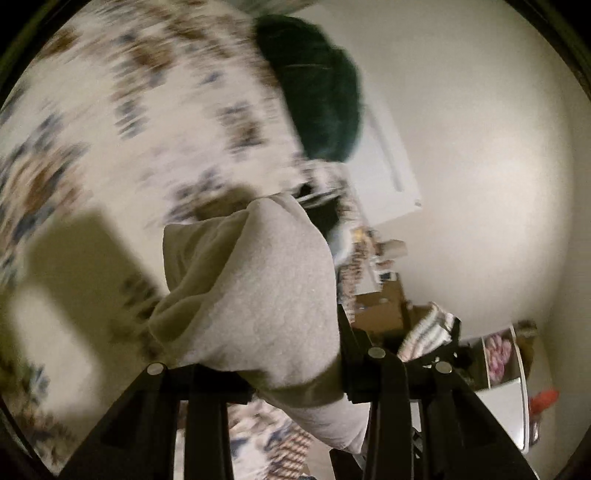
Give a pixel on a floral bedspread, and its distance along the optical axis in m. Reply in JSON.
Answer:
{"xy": [148, 111], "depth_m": 0.338}

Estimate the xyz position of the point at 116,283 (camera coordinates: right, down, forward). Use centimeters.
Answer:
(-28.0, 5.1, 26.6)

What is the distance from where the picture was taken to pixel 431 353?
4.804 feet

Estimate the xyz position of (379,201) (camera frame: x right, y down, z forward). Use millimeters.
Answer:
(660, -391, 1688)

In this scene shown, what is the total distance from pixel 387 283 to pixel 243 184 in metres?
1.773

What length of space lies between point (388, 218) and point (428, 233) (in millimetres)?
411

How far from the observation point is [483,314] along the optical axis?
200.9 centimetres

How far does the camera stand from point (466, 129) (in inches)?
45.46

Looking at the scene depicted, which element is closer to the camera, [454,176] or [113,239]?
[113,239]

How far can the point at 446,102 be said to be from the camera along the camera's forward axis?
109.3 centimetres

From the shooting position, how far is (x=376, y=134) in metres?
1.400

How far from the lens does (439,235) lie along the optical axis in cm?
170.5

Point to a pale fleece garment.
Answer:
[259,288]

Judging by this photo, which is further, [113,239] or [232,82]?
[232,82]

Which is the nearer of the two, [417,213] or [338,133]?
[338,133]

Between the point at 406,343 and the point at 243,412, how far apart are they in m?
1.624

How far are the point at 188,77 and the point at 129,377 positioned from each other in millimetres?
713

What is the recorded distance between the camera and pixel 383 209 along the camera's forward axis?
1717 millimetres

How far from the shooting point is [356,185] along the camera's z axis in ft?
5.453
